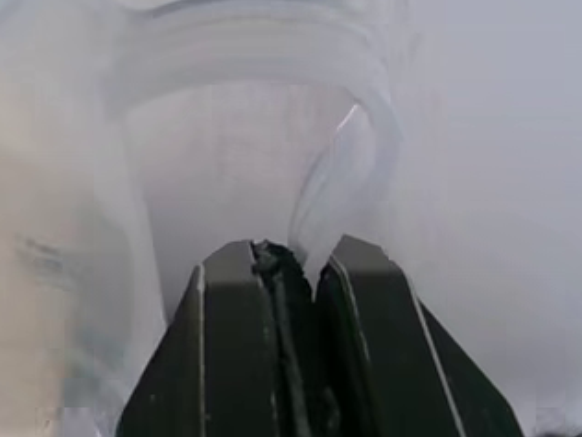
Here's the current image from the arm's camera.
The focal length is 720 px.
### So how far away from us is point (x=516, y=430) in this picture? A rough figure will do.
6 centimetres

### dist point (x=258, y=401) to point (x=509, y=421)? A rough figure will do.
2 centimetres

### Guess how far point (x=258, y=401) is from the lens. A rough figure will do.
6 centimetres

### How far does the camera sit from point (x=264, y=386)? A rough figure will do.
6 centimetres

